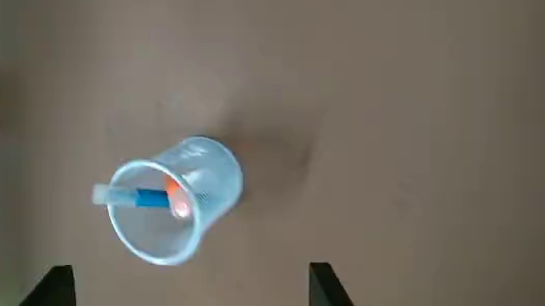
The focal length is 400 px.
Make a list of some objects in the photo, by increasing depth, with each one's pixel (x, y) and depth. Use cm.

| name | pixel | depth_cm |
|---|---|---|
| blue marker | [103, 194] | 30.7 |
| orange object | [180, 206] | 31.6 |
| light blue cup | [208, 171] | 33.8 |

